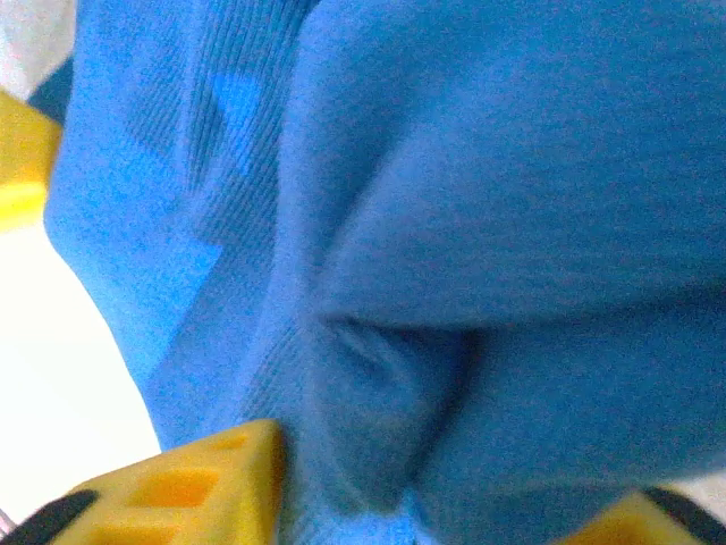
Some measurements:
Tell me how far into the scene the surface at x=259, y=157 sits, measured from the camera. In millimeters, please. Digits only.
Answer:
114
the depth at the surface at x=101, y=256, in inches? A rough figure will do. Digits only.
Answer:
6
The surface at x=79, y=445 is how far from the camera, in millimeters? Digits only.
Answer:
291
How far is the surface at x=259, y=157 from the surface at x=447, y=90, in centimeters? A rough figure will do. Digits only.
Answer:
6
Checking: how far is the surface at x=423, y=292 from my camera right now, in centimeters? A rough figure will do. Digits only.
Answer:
6
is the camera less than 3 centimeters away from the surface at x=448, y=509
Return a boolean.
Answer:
False
